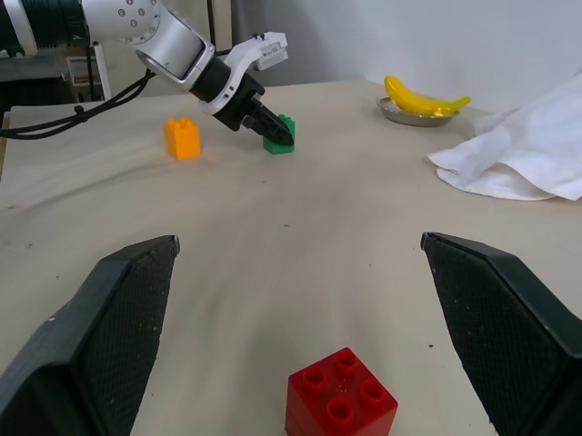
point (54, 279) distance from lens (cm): 24
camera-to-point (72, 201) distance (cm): 33
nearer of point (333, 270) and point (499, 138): point (333, 270)
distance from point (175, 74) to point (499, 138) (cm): 39
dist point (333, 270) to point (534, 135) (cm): 32
